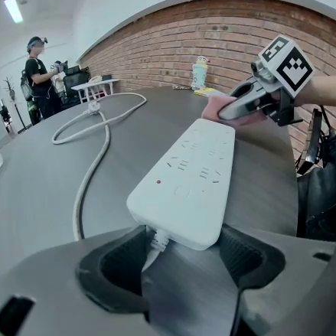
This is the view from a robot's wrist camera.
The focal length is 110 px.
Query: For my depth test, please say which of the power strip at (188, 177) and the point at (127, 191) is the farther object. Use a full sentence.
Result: Of the power strip at (188, 177) and the point at (127, 191), the more remote from the camera is the point at (127, 191).
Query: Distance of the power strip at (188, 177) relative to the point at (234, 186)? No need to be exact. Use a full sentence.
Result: The power strip at (188, 177) lies at a distance from the point at (234, 186) of about 3 in.
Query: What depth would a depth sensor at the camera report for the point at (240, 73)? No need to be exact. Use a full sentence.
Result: Measured from the camera, the point at (240, 73) is 20 in away.
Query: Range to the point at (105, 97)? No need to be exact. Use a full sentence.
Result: The distance between the camera and the point at (105, 97) comes out to 20 in.
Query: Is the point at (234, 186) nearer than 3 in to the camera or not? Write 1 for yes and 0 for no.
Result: 0
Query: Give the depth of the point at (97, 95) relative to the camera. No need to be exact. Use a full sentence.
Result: The camera sees the point at (97, 95) at a depth of 58 in.
